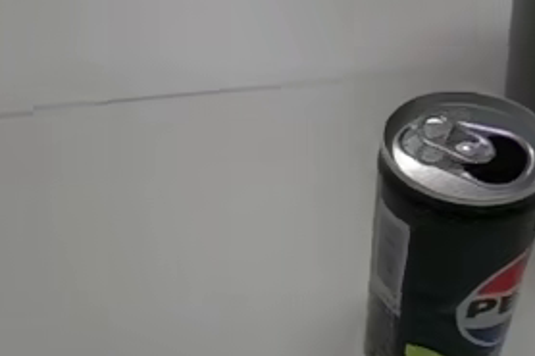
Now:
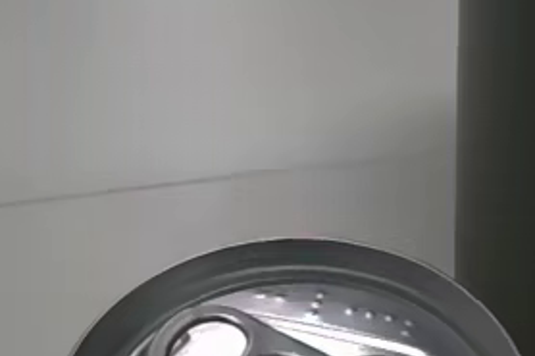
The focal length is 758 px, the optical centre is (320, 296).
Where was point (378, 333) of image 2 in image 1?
[495, 126]
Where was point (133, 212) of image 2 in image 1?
[285, 98]
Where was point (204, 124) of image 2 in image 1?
[322, 39]
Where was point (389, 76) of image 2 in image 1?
[452, 6]
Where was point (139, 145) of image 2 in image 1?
[279, 53]
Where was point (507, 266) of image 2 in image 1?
out of view
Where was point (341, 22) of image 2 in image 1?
out of view
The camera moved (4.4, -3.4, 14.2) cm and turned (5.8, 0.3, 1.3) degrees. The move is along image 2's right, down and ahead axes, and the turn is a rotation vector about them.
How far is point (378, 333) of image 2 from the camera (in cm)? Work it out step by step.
Match in image 1: (495, 126)
Lens distortion: small
Corrected for the turn = (495, 126) rotated by (-5.8, -0.3, -1.3) degrees = (485, 201)
Shift in y = 201 - 333 = -132 px
Pixels from centre = 201 - 296 = -95 px
Depth = (focal length * move down - pixels from centre * move ahead) / shift = (758 * (-3.4) - (-95) * 14.2) / (-132) = (-2577.2 - (-1349)) / (-132) = -1228.2 / (-132) = 9.3 cm
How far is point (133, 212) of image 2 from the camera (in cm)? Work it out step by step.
Match in image 1: (285, 98)
Lens distortion: small
Corrected for the turn = (285, 98) rotated by (-5.8, -0.3, -1.3) degrees = (278, 179)
Shift in x = 278 - 133 = 145 px
Pixels from centre = 278 - 320 = -42 px
Depth = (focal length * move right - pixels from centre * move ahead) / shift = (758 * 4.4 - (-42) * 14.2) / 145 = (3335.2 - (-596.4)) / 145 = 3931.6 / 145 = 27.1 cm
